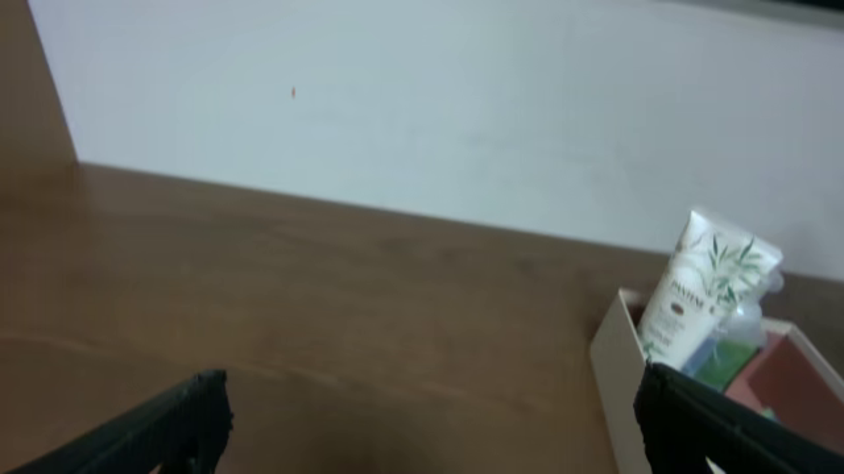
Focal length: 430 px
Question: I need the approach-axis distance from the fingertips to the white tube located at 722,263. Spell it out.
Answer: nine inches

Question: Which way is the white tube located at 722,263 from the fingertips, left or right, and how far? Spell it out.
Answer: right by ten inches

